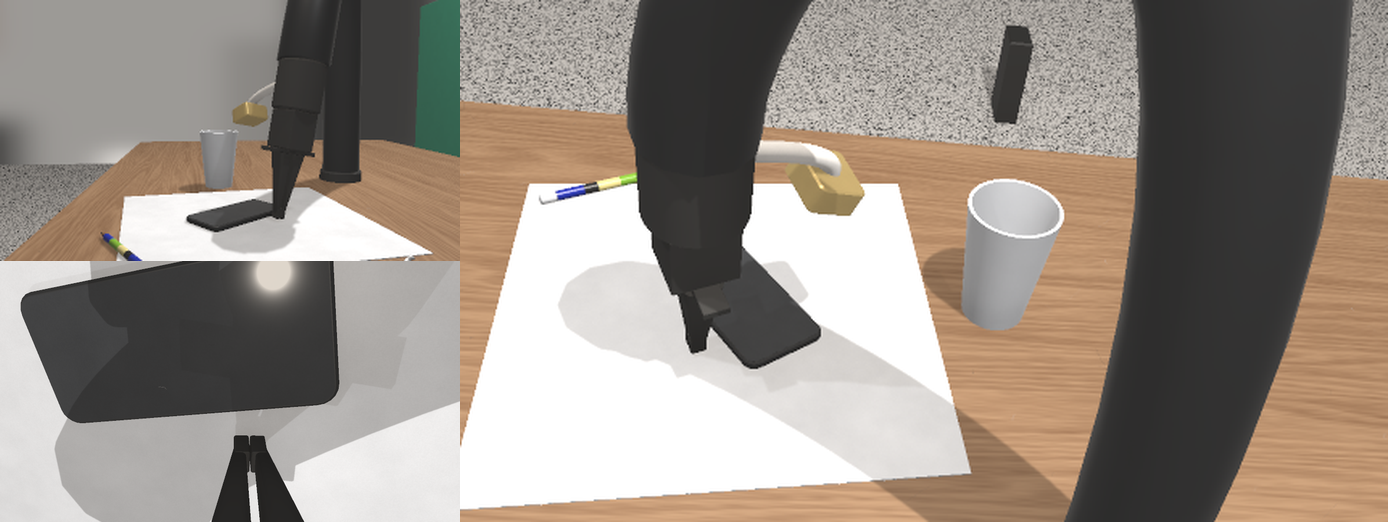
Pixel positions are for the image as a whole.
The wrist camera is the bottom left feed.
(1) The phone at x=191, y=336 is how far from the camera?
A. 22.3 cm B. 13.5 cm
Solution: B. 13.5 cm
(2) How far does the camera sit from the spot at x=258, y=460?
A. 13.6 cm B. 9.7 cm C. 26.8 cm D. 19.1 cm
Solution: A. 13.6 cm
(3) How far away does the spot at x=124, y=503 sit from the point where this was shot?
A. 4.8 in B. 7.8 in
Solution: B. 7.8 in
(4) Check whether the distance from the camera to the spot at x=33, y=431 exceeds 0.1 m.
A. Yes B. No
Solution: A. Yes
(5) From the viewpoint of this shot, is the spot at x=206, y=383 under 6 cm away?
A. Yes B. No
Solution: B. No
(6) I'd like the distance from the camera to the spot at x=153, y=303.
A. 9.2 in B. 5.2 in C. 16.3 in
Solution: B. 5.2 in
